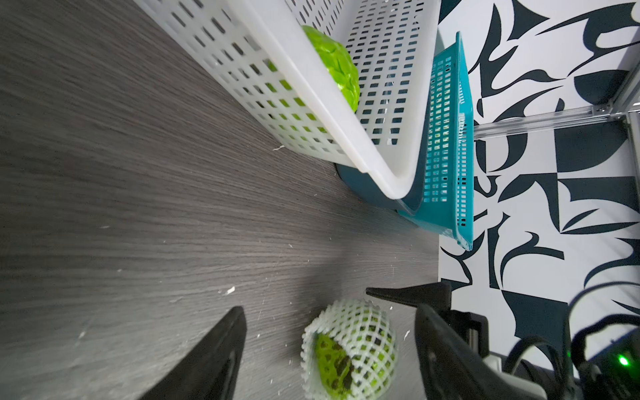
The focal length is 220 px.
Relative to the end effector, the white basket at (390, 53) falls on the right.
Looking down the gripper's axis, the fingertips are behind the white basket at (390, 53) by 19.9 cm.
